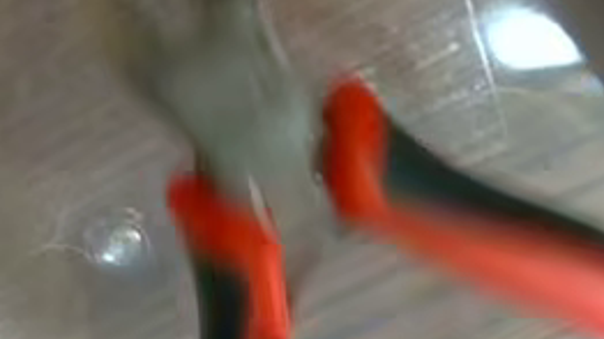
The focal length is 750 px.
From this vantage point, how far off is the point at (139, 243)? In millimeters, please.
151
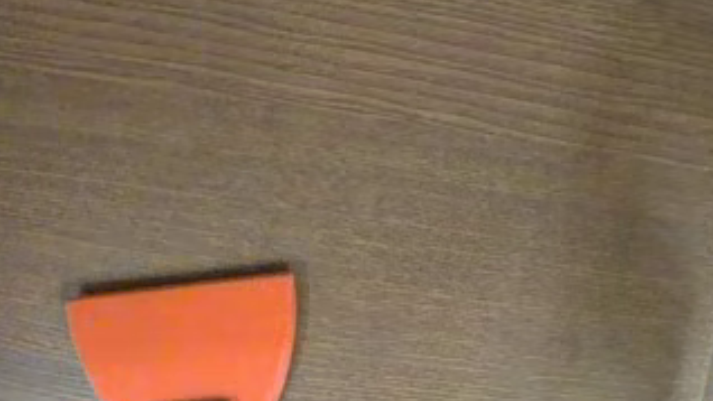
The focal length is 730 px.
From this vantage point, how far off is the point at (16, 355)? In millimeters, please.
352
